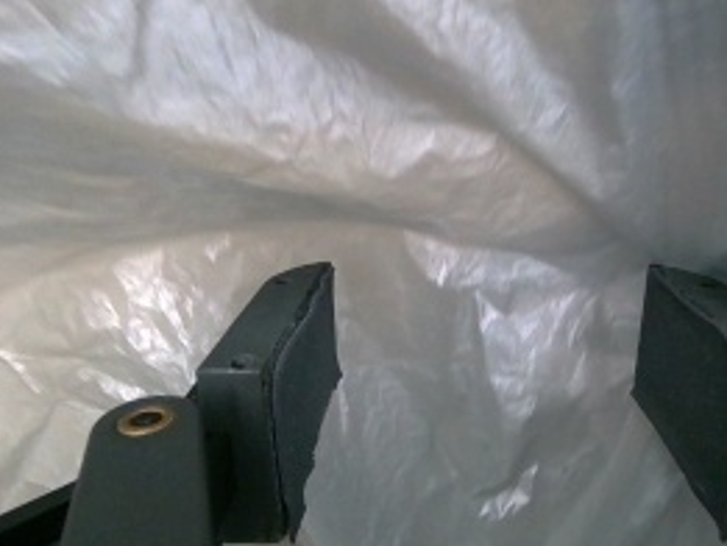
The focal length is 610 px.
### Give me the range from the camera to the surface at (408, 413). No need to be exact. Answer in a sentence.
The surface at (408, 413) is at a depth of 15 cm.

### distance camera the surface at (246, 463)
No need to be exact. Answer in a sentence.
The distance between the lens and the surface at (246, 463) is 8 cm.

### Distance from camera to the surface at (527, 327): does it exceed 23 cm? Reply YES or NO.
NO

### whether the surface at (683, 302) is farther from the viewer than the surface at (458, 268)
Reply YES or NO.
NO

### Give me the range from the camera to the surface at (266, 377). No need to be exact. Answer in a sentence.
The z-distance from the camera to the surface at (266, 377) is 8 cm.

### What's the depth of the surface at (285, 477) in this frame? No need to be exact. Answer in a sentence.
The depth at the surface at (285, 477) is 8 cm.

